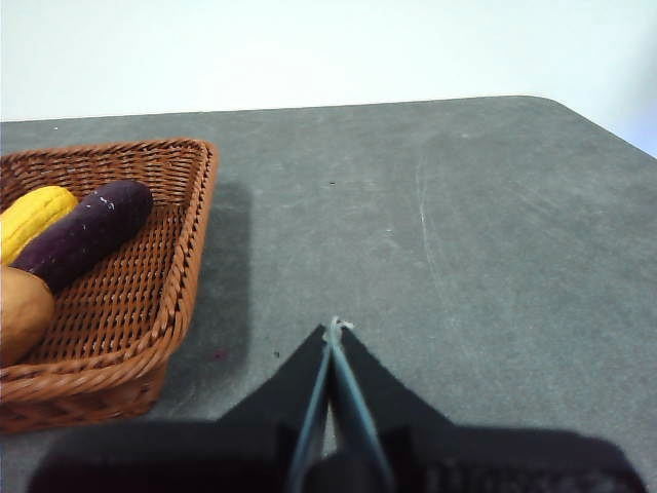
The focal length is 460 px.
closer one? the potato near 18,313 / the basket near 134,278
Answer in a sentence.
Between the potato near 18,313 and the basket near 134,278, the one more in the foreground is the potato.
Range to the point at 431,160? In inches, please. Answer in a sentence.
The camera is separated from the point at 431,160 by 20.9 inches.
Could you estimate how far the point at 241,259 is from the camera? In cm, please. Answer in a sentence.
The distance between the lens and the point at 241,259 is 37.3 centimeters.
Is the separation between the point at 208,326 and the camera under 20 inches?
yes
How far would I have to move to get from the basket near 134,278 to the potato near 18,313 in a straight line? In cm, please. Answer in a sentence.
The basket near 134,278 and the potato near 18,313 sit about 10.0 centimeters from each other.
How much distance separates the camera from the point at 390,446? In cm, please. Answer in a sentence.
The point at 390,446 is at a depth of 6.5 centimeters.
